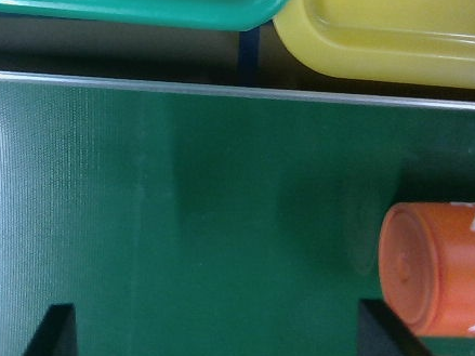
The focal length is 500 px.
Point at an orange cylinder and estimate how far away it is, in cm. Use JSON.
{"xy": [456, 271], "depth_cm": 16.6}
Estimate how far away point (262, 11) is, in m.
0.22
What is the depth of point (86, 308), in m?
0.20
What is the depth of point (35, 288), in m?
0.20
